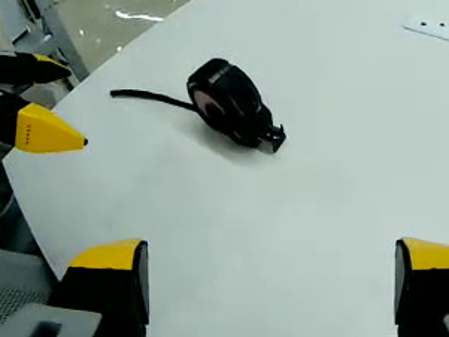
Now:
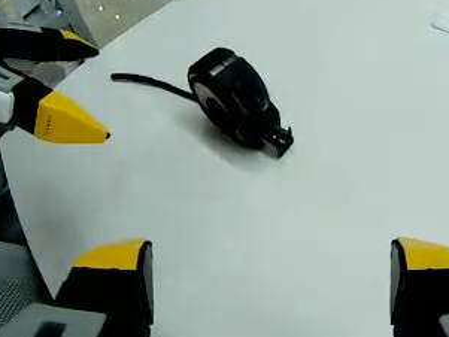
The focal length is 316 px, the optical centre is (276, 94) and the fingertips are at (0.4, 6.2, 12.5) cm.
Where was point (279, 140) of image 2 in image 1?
[273, 136]
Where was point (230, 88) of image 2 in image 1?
[228, 92]
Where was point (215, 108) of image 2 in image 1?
[214, 112]
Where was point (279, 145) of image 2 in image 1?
[273, 141]
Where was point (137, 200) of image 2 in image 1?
[143, 207]
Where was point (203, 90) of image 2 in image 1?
[203, 97]
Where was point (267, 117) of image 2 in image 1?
[261, 117]
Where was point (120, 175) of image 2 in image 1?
[125, 184]
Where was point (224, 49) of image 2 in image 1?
[219, 60]
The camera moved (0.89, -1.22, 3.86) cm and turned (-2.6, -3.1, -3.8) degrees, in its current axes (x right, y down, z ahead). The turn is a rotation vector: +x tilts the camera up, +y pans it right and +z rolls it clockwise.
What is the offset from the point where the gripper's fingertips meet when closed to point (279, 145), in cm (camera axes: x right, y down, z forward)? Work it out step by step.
Same point in image 1: (273, 141)
Lens distortion: small
Corrected for the turn = (273, 141) rotated by (2.6, 3.1, 3.8) degrees = (287, 127)
Disparity in y = 127 - 145 = -18 px
Pixels from centre = 127 - 94 = 33 px
Depth = (focal length * move down - pixels from centre * move ahead) / disparity = (316 * (-1.22) - 33 * 3.86) / (-18) = (-385.52 - 127.38) / (-18) = -512.9 / (-18) = 28.5 cm
Right of the camera = (x - centre x) * depth / focal length = (279 - 276) * 28.5 / 316 = 0.3 cm
Down from the camera = (y - centre y) * depth / focal length = (145 - 94) * 28.5 / 316 = 4.6 cm
From the fingertips = (right, down, depth) - fingertips = (0.3, 4.6, 28.5) - (0.4, 6.2, 12.5) = (-0.1, -1.6, 16.0) cm
Between the fingers? no
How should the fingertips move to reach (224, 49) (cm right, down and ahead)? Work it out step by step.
Same point in image 1: (219, 60)
Lens distortion: small
Corrected for the turn = (219, 60) rotated by (2.6, 3.1, 3.8) degrees = (239, 43)
Disparity in x = 239 - 224 = 15 px
Pixels from centre = 239 - 276 = -37 px
Depth = (focal length * move right - pixels from centre * move ahead) / disparity = (316 * 0.89 - (-37) * 3.86) / 15 = (281.24 - (-142.82)) / 15 = 424.06 / 15 = 28.3 cm
Right of the camera = (x - centre x) * depth / focal length = (224 - 276) * 28.3 / 316 = -4.7 cm
Down from the camera = (y - centre y) * depth / focal length = (49 - 94) * 28.3 / 316 = -4.0 cm
From the fingertips = (right, down, depth) - fingertips = (-4.7, -4.0, 28.3) - (0.4, 6.2, 12.5) = (-5.1, -10.2, 15.8) cm
Between the fingers? no
